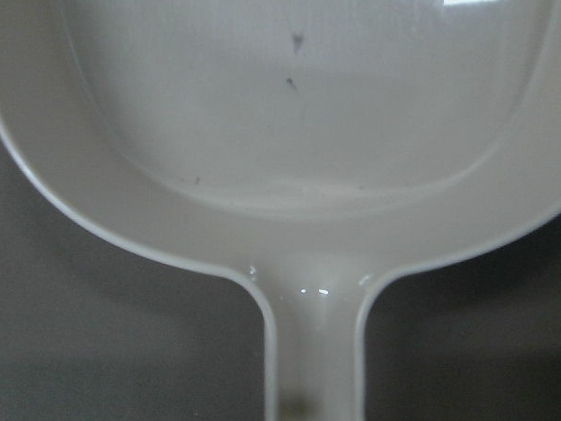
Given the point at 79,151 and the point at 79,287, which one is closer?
the point at 79,151

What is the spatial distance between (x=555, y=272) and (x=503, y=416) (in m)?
0.073

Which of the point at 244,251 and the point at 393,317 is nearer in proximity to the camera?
the point at 244,251

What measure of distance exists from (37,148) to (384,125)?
5.16 inches

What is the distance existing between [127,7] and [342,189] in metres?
0.115

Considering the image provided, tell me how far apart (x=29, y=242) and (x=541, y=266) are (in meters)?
0.231

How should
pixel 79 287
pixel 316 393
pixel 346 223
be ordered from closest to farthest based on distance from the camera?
1. pixel 316 393
2. pixel 346 223
3. pixel 79 287

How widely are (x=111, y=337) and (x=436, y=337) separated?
14.9 centimetres

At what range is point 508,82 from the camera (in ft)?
0.582

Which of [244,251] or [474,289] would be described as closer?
[244,251]

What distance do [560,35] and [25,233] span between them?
0.776ft

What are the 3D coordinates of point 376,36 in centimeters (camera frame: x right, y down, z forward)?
(3.9, -7.1, 17.7)

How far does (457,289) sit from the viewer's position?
19.9 cm

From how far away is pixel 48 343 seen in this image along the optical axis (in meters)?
0.196

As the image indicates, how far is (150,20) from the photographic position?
0.583 feet

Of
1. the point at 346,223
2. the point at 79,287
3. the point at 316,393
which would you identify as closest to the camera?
the point at 316,393

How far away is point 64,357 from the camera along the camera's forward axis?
0.647ft

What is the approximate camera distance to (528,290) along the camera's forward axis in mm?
201

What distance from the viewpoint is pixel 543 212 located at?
145mm

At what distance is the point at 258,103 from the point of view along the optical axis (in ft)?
0.591

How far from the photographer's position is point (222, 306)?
197 mm

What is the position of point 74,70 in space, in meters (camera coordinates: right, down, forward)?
(-0.084, -0.057, 0.178)

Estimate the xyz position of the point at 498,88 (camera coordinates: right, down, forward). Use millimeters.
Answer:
(89, -50, 178)
